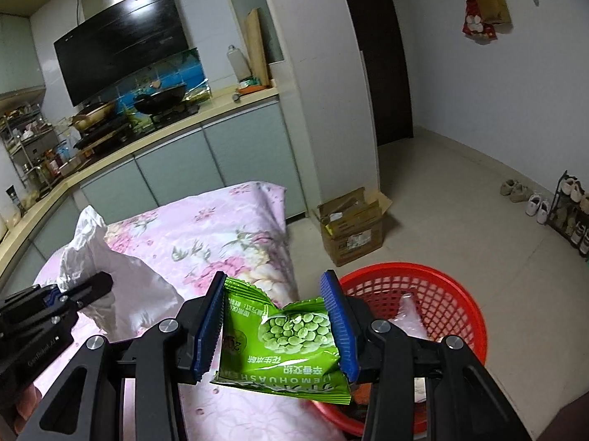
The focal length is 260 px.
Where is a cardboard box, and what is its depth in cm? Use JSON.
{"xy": [350, 219], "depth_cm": 103.6}
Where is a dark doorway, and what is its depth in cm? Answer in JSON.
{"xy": [380, 8], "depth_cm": 142.2}
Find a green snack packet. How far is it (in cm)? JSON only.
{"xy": [276, 350], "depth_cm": 9.0}
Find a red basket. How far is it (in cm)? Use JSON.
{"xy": [447, 309], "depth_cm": 24.3}
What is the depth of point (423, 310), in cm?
28.2
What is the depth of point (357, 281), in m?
0.290
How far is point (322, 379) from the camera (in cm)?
8.2
